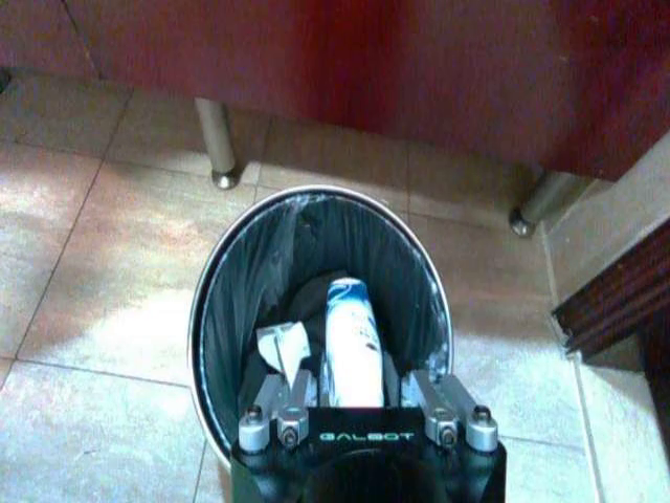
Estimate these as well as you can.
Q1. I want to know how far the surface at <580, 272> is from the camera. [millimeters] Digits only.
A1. 605

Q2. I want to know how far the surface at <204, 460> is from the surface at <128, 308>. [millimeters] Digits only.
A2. 238

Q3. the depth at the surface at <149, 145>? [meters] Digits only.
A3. 0.703

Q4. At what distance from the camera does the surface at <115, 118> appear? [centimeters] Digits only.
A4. 71.7

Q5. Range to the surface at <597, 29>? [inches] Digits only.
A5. 14.7

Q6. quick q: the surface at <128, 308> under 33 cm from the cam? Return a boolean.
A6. false

